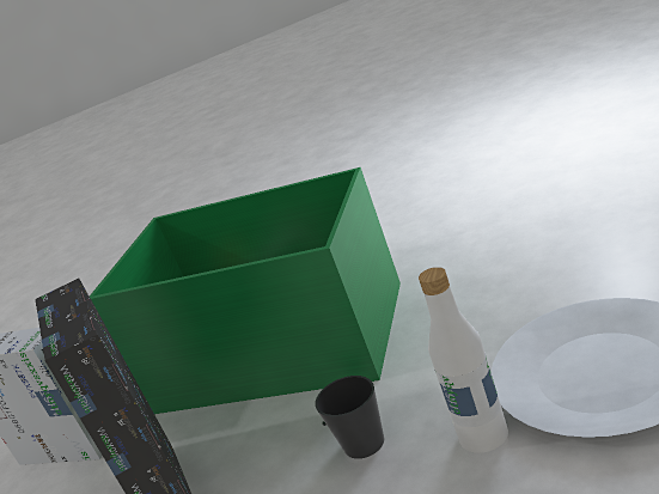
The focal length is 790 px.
the box at column 24, row 398 distance from lens: 1143 millimeters.
depth reading for the cup at column 355, row 425: 947 millimeters.
farthest of point column 498, row 402 and point column 629, row 260: Point column 629, row 260.
the bottle at column 462, row 369 z-depth: 867 millimeters.
